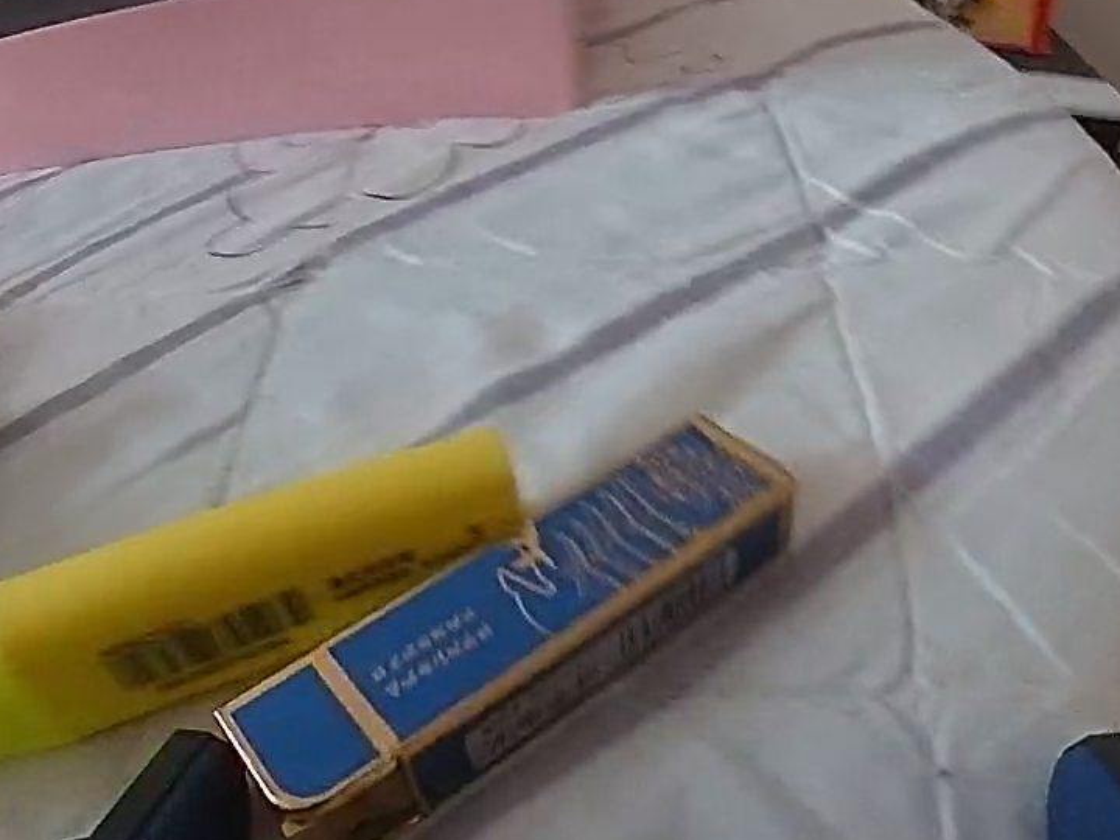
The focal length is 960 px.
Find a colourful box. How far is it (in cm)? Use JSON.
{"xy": [405, 708], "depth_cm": 10.3}
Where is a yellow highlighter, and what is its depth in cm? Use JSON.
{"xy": [206, 602], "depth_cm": 11.2}
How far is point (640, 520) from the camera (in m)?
0.124
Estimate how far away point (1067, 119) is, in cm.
25.5
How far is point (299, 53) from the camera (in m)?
0.234
